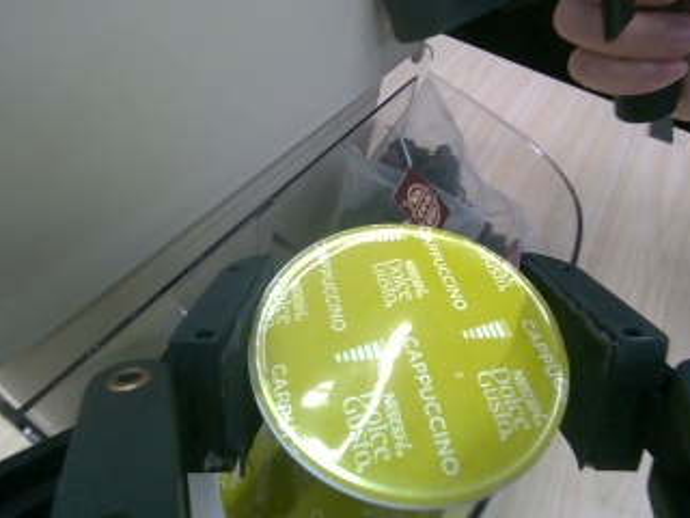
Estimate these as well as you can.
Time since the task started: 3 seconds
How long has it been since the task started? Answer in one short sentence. It has been 3 seconds since the task started.
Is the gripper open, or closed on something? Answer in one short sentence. The gripper is closed on a coffee capsule.
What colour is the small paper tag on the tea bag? Dark red
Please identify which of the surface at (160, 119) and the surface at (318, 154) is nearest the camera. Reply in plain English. It's the surface at (160, 119).
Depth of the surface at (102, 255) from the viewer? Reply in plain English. 9.1 centimeters.
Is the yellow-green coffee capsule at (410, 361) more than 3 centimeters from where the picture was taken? Yes
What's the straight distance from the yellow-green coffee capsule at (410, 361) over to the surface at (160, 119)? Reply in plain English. It's about 6.7 centimeters.
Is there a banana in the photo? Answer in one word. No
